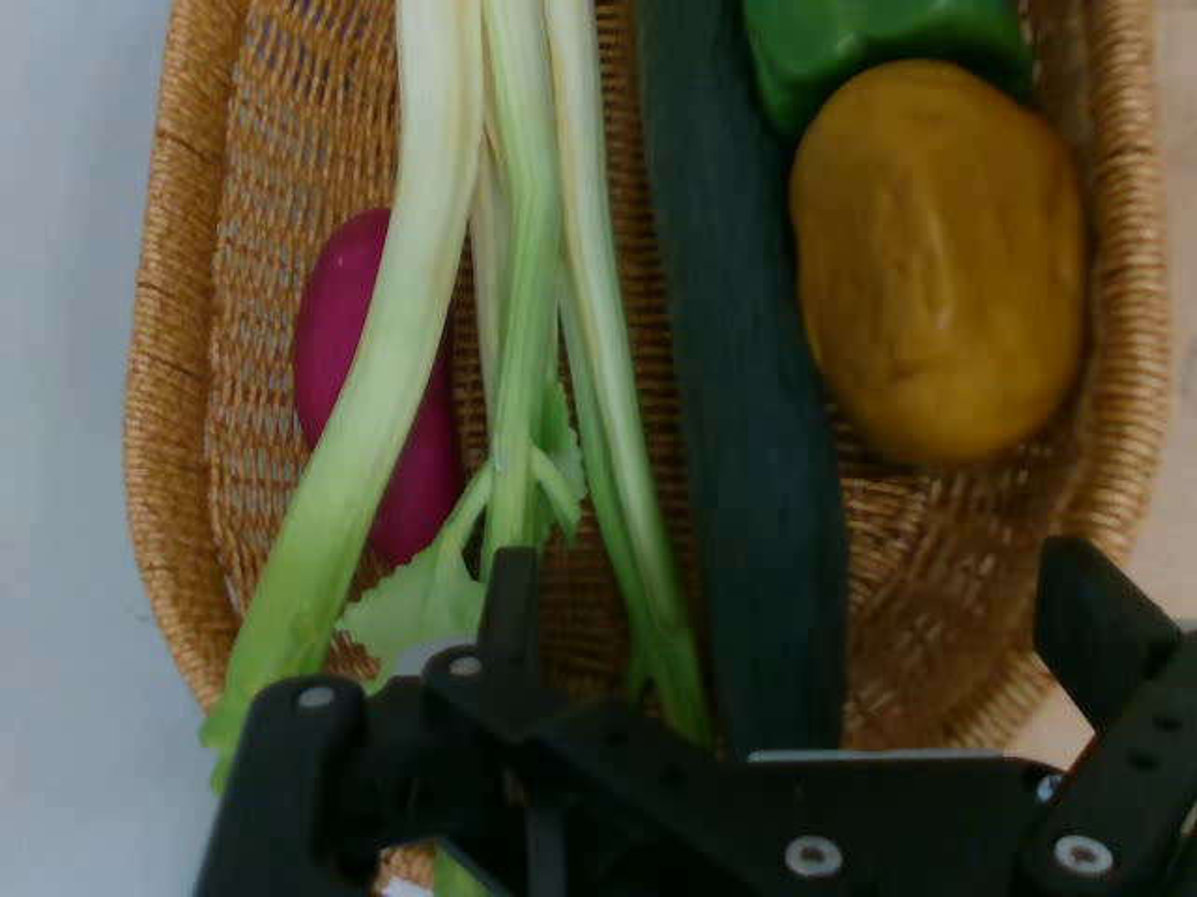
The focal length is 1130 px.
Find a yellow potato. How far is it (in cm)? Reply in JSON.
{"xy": [936, 253], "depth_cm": 24.2}
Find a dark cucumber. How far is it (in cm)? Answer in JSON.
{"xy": [737, 430], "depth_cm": 26.3}
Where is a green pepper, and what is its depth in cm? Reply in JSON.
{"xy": [872, 42], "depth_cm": 26.7}
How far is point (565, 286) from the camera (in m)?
0.324
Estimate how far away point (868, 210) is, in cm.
25.0
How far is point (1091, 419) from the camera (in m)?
0.243
